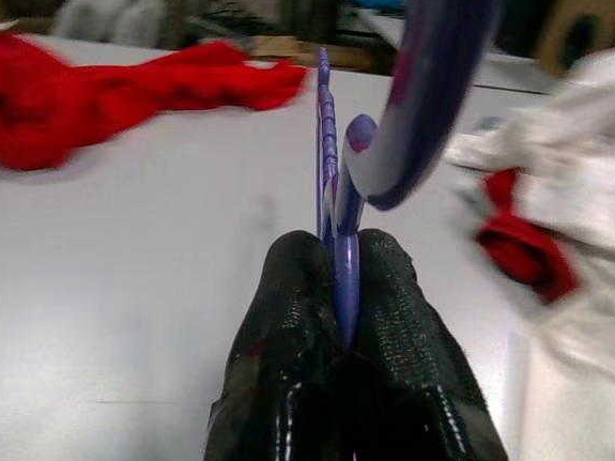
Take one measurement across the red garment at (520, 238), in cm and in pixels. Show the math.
Physical span ~ 4.4 cm
Edge pixels: (490, 255), (540, 228)
Span in the image = sqrt((540 - 490)**2 + (255 - 228)**2) = 57 px
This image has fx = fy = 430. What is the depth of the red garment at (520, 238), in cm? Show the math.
Distance from the camera = focal length * physical span / span in the image = 430 * 4.4 / 57 = 33.2 cm
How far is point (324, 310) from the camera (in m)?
0.07
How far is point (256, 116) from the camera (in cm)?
55.1
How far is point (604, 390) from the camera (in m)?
0.26
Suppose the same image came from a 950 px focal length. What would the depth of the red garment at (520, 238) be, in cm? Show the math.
Distance from the camera = focal length * physical span / span in the image = 950 * 4.4 / 57 = 73.3 cm
